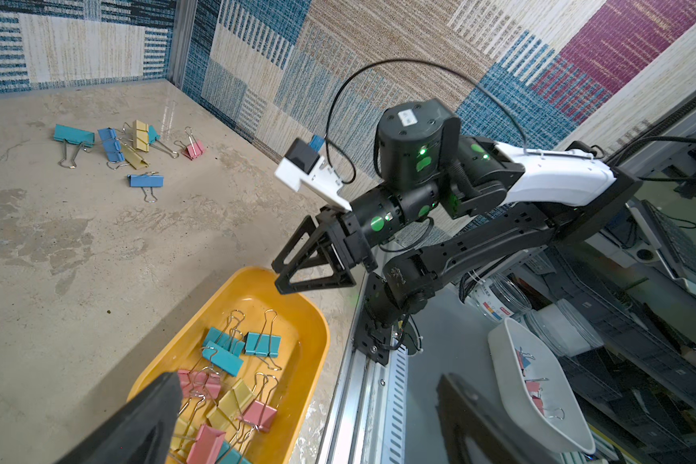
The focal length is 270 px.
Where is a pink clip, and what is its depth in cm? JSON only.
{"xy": [202, 456], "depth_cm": 26.4}
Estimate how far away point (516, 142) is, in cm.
58.1
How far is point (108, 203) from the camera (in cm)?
42.1
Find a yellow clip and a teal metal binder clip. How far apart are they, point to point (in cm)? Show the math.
Yellow clip: at (141, 127), depth ~ 51.3 cm
Teal metal binder clip: at (216, 354), depth ~ 32.7 cm
Offset across the image ~ 38.7 cm
Depth offset = 51.3 - 32.7 = 18.6 cm
Distance = sqrt(offset across the image**2 + depth offset**2) = sqrt(38.7**2 + 18.6**2) = 42.9 cm
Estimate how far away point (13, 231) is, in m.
0.333
